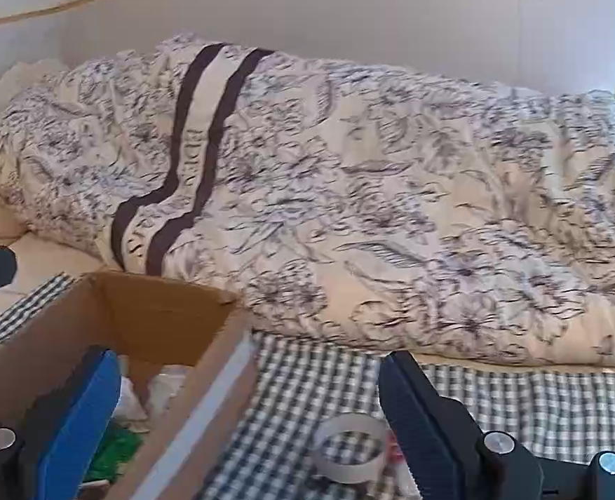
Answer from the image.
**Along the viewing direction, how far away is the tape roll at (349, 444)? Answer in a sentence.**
The depth is 44.7 centimeters.

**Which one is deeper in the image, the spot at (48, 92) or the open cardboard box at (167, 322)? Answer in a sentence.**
That's the spot at (48, 92).

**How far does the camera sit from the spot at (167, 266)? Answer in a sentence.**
It's 63.6 centimeters away.

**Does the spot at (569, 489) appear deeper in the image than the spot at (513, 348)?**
No.

